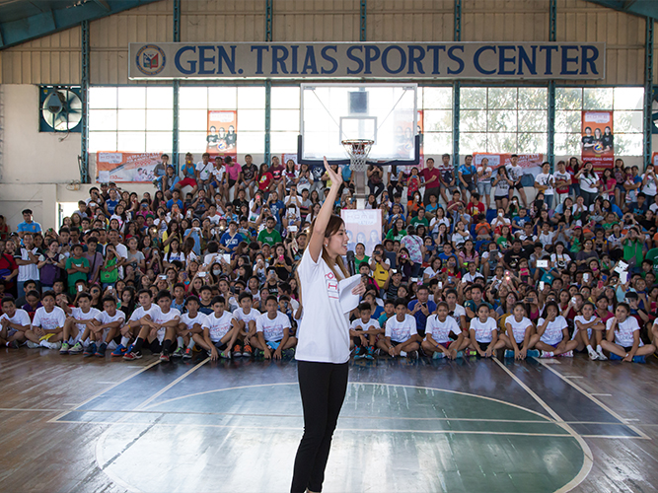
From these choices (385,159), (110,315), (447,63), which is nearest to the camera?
(110,315)

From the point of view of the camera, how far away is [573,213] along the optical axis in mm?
14829

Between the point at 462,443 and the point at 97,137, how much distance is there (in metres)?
16.6

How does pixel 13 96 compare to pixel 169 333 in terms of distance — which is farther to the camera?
pixel 13 96

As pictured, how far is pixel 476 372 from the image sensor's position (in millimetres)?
8315

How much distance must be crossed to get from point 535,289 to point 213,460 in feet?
27.3

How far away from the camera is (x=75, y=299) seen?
11.0 metres

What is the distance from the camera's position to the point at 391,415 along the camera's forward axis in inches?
237

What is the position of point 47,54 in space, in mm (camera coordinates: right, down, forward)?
(-8833, -6031, 18582)

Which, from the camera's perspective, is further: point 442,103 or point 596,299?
point 442,103

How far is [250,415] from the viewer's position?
5980mm

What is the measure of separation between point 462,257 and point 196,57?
10.6 meters

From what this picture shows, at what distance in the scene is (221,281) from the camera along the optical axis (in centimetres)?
1057

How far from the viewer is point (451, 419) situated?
593cm

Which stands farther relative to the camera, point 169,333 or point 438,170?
point 438,170

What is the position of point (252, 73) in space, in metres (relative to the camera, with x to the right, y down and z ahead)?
(-2.32, -5.22, 17.72)

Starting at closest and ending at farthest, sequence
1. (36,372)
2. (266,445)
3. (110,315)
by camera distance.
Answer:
(266,445) → (36,372) → (110,315)

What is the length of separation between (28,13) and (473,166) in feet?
46.3

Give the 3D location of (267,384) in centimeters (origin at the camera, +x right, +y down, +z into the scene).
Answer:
(-77, 174, 744)

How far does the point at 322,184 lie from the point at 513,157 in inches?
212

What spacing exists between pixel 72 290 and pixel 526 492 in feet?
33.0

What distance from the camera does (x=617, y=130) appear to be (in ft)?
57.8

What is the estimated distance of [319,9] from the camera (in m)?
18.2
